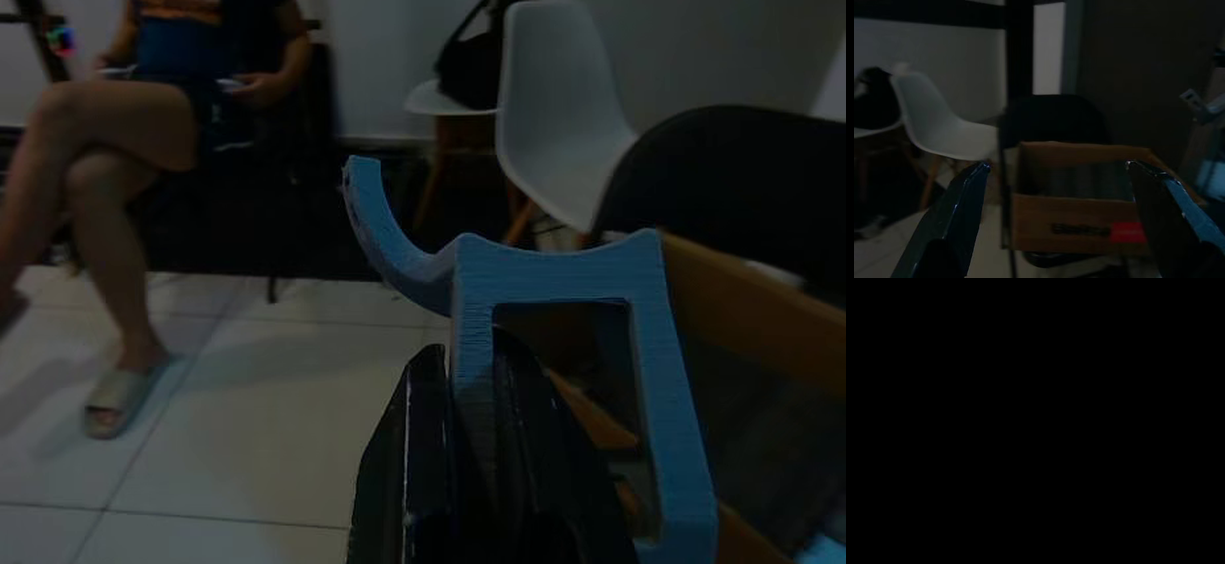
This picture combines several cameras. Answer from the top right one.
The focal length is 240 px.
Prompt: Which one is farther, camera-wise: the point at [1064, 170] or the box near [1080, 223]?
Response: point at [1064, 170]

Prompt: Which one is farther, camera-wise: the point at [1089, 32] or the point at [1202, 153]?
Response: point at [1089, 32]

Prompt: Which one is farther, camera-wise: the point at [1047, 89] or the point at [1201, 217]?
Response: point at [1047, 89]

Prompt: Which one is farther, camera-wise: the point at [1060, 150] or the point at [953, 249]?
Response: point at [1060, 150]

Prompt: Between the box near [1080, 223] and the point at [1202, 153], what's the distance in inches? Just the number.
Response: 21.7

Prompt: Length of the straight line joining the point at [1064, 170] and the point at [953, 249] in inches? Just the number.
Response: 25.8

